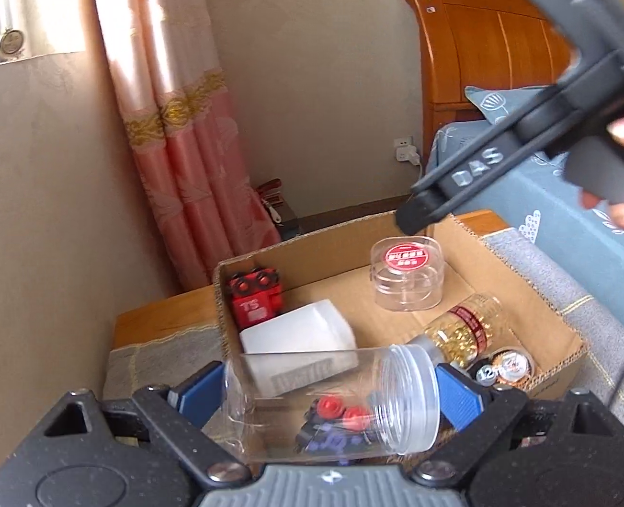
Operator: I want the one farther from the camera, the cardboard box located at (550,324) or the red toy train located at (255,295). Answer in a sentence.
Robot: The red toy train, it's more distant.
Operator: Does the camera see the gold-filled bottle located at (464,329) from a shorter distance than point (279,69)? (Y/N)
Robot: Y
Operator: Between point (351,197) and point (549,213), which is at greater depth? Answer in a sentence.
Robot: It would be point (351,197).
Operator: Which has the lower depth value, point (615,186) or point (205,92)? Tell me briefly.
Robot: Going with point (615,186).
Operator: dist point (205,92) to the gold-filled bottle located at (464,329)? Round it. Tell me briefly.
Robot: Roughly 0.79 m in a straight line.
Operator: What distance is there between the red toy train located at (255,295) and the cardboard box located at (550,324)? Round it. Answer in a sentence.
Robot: It comes to 0.26 m.
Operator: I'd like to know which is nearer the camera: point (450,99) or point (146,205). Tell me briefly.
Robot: Closer: point (146,205)
